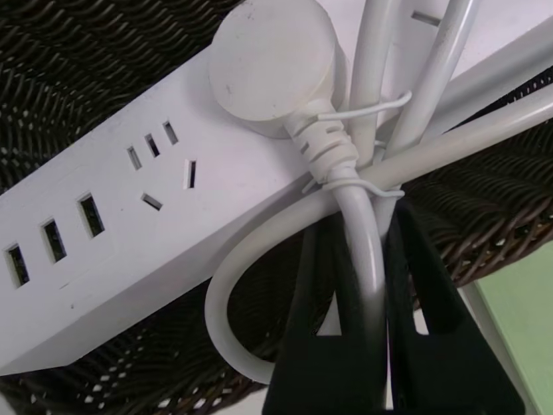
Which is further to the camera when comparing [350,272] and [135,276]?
[135,276]

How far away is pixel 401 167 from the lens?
127 mm

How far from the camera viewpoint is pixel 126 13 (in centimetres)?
21.9

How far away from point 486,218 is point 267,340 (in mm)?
99

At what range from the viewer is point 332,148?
128 mm

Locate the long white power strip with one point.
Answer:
(123, 230)

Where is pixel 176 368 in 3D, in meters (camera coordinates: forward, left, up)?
(0.179, 0.040, -0.066)

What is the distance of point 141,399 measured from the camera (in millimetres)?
168

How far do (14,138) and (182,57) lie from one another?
0.10 m

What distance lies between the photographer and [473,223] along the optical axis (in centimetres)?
16.4

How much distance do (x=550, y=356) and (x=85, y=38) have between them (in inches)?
12.18

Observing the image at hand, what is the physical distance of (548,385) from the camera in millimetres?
234

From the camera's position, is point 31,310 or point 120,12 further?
point 120,12

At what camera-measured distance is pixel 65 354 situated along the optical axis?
0.18 metres

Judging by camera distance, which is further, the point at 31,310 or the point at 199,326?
the point at 199,326

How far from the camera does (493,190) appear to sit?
0.605 feet

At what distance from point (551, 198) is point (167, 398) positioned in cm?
16.6

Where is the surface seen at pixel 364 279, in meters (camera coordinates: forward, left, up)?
(0.120, -0.025, -0.021)
